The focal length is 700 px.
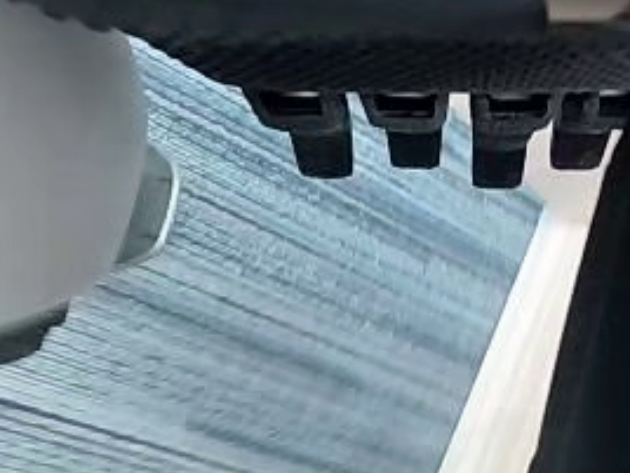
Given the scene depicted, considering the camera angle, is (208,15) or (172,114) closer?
(208,15)

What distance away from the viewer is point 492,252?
0.61m

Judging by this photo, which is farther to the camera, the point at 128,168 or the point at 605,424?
the point at 128,168

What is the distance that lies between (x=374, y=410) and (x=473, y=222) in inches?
7.27

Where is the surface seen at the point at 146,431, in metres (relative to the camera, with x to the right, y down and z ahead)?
(-0.119, 0.142, 0.532)

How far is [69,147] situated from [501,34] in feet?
0.32

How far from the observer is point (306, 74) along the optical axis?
3.55 inches

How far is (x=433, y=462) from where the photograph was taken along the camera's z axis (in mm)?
590

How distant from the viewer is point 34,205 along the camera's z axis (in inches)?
5.35

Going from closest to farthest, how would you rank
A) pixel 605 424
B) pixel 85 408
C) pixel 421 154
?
pixel 605 424 → pixel 421 154 → pixel 85 408

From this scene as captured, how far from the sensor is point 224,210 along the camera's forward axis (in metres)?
0.55

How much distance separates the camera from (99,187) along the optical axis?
15.6 cm

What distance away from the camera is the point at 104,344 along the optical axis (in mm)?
526

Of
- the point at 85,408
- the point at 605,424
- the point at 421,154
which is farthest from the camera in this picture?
the point at 85,408

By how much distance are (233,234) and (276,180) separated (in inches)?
2.08

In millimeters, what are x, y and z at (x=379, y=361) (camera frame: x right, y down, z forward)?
(54, 104, 579)

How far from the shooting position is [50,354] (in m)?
0.52

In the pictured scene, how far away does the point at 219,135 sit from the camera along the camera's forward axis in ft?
1.81

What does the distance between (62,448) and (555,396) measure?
0.52 meters

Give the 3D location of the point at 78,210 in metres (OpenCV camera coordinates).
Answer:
(-0.045, -0.005, 0.152)

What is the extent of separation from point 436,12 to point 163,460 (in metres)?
0.53

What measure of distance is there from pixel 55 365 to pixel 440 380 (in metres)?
0.29

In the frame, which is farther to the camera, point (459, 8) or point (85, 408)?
point (85, 408)
